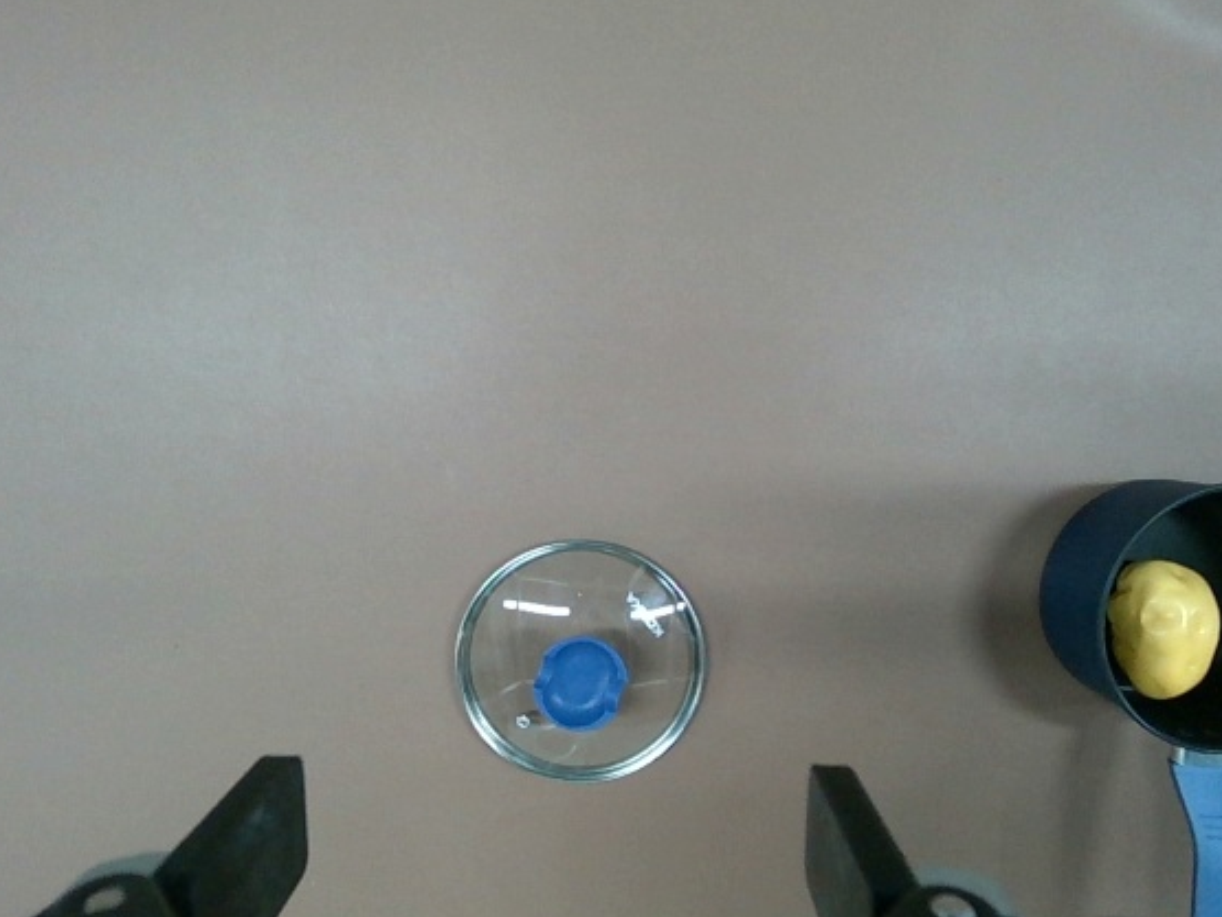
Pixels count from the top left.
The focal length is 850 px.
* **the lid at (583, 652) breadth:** 17.1 centimetres.
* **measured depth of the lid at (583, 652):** 53.5 centimetres.
